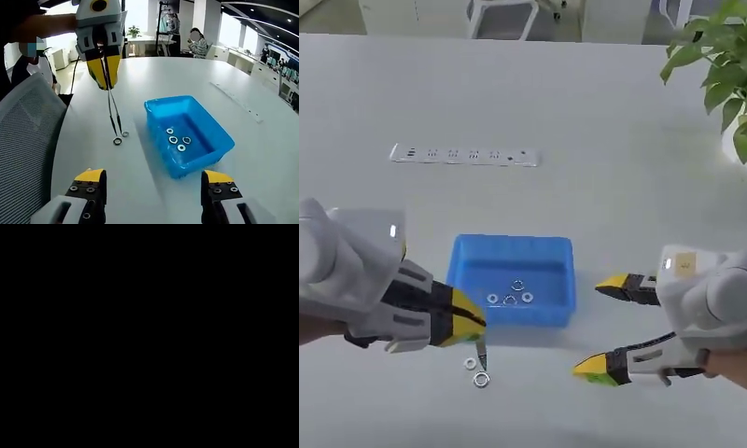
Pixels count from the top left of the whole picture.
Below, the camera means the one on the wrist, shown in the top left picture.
Prompt: How far into the scene is the point at (x=236, y=150), counting from the camera?
Response: 8.7 inches.

Prompt: How far into the scene is the point at (x=178, y=149), counting from the camera?
Response: 8.8 inches.

Prompt: How far into the scene is the point at (x=164, y=37), counting from the camera?
Response: 79.2 inches.

Prompt: How far into the scene is the point at (x=245, y=144), counting from the camera?
Response: 9.1 inches.

Prompt: How far into the scene is the point at (x=259, y=88), counting from the camera?
Response: 21.8 inches.

Prompt: How far into the scene is the point at (x=151, y=200), counting from the camera?
Response: 6.0 inches.

Prompt: Depth reading at the point at (x=136, y=69)?
Response: 23.5 inches.

Prompt: how far the point at (x=178, y=149) from the point at (x=236, y=150)
Response: 5.6 inches.

